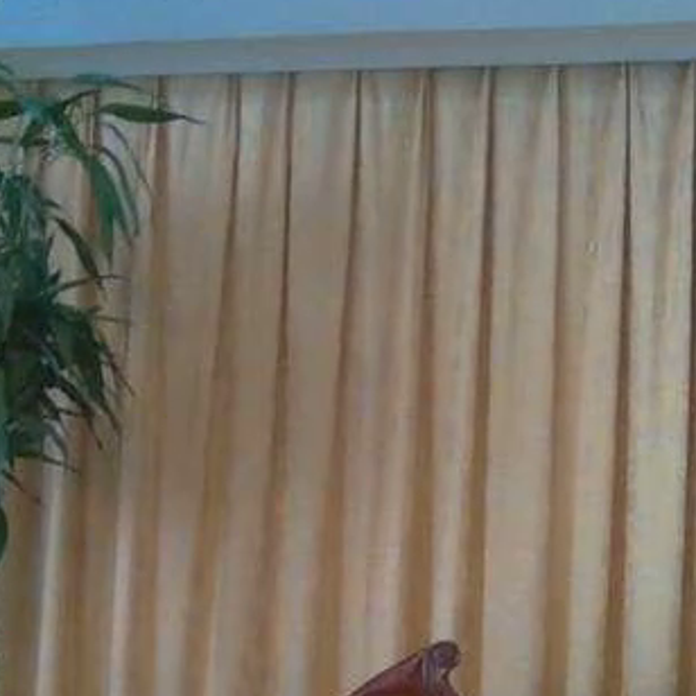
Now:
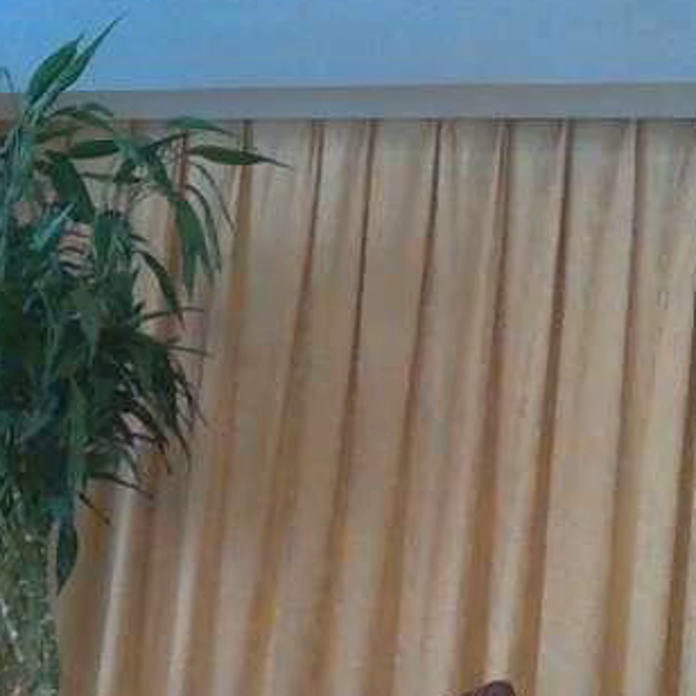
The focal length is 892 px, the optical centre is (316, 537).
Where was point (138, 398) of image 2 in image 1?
[61, 372]
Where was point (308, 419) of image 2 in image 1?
[240, 385]
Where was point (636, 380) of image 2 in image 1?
[567, 331]
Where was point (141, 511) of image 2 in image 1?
[71, 489]
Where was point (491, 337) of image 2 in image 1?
[421, 293]
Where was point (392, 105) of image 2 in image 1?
[309, 55]
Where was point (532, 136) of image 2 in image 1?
[453, 84]
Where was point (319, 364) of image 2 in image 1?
[248, 328]
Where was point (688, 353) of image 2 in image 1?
[617, 302]
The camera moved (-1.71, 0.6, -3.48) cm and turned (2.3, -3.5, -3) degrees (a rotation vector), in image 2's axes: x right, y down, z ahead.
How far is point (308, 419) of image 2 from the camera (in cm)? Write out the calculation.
Same point in image 1: (240, 385)
Lens distortion: small
With the camera's turn undone = (240, 385) rotated by (-2.3, 3.5, 3) degrees = (302, 420)
Disparity in x = 302 − 308 = -6 px, too small to triangulate
Estimated depth ≈ 239.9 cm
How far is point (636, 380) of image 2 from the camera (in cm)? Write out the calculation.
Same point in image 1: (567, 331)
Lens distortion: small
With the camera's turn undone = (567, 331) rotated by (-2.3, 3.5, 3) degrees = (634, 380)
Disparity in x = 634 − 636 = -2 px, too small to triangulate
Estimated depth ≈ 224.3 cm
